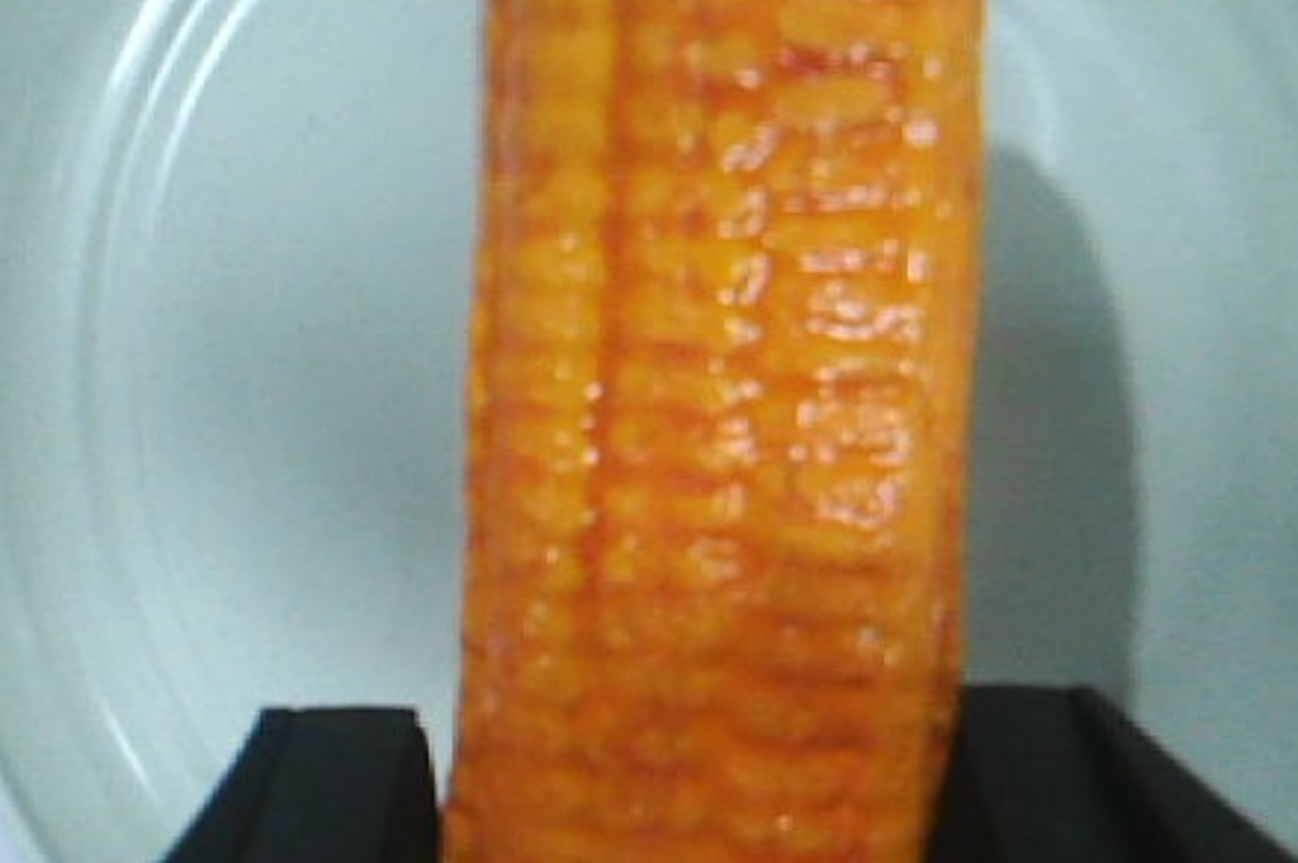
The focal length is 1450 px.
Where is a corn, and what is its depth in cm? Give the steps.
Position in the image: (722, 320)
Opposite edges: (469, 438), (959, 460)
Size in pixels = √((959 - 469)² + (460 - 438)²) = 490 px
True size ≈ 3.5 cm
Distance = focal length × true size / size in pixels = 1450 × 3.5 / 490 = 10.4 cm
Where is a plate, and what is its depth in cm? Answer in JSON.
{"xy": [1287, 459], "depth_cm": 15.5}
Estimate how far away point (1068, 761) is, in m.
0.102
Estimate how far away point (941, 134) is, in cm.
10.0
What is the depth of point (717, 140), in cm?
9.8
